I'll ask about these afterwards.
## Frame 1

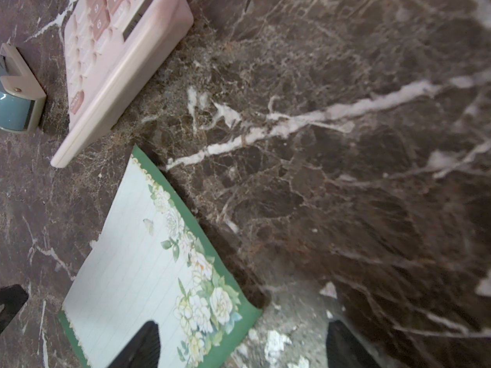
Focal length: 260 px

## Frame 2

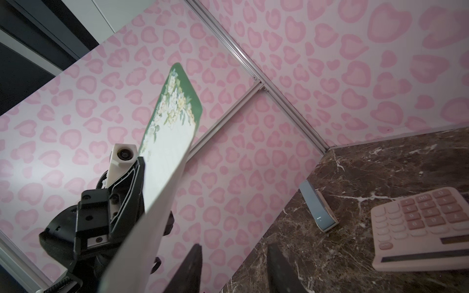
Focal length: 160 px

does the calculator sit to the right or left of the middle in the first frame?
left

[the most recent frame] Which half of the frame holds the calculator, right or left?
right

